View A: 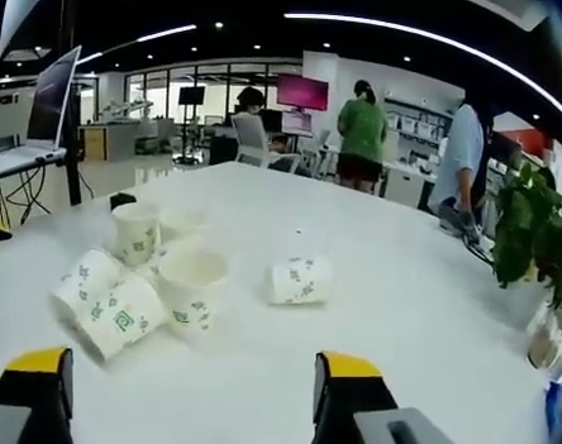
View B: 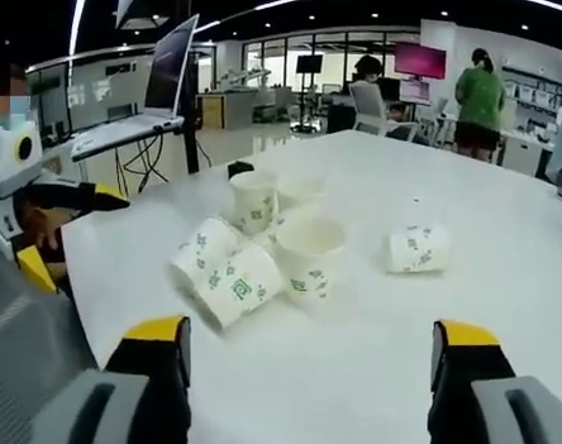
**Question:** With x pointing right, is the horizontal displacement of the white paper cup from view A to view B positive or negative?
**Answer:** Positive.

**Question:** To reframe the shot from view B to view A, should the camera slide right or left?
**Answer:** Right.

